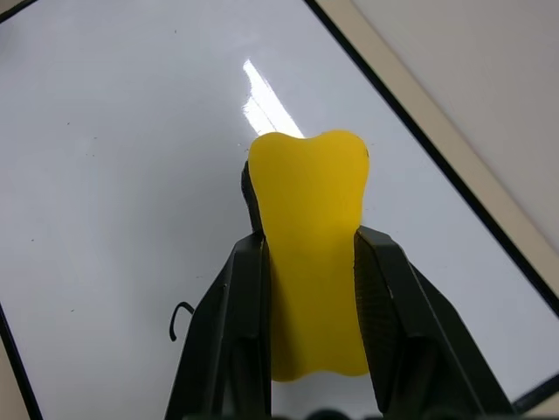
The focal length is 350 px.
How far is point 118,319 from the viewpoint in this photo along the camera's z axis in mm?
133

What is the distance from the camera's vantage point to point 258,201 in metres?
0.095

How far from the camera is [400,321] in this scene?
63mm

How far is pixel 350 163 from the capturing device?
0.099 metres

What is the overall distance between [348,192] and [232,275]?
42 mm

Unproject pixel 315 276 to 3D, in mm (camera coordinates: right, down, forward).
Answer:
(11, 18, 91)

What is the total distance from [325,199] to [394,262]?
0.089 feet

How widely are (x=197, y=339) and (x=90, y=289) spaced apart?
94 mm

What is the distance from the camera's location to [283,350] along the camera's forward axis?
0.092m

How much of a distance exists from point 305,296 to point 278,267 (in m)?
0.010

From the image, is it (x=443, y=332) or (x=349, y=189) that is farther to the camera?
(x=349, y=189)

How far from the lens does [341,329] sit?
0.297 ft

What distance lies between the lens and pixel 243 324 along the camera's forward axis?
0.207 ft

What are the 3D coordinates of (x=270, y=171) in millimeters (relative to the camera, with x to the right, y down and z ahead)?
(-1, -11, 97)

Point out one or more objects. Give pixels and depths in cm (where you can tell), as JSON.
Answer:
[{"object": "eraser", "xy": [311, 271], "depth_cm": 9.1}, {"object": "squiggle", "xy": [173, 325]}]

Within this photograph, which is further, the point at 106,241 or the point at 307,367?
the point at 106,241

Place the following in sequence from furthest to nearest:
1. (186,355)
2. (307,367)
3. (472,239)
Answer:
1. (472,239)
2. (307,367)
3. (186,355)

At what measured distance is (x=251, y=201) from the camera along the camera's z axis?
0.103 meters
